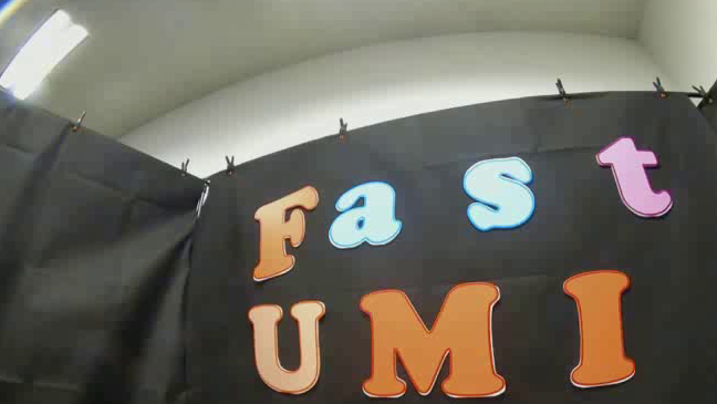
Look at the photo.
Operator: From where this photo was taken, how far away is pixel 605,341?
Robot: Maybe 655 mm.
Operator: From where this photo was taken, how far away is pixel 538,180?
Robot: Maybe 979 mm.
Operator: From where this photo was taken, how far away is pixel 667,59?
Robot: Maybe 1759 mm.
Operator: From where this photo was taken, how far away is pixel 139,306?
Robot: Maybe 1120 mm.
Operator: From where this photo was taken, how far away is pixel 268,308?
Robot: Maybe 1150 mm.
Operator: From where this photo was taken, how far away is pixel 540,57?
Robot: Maybe 2080 mm.
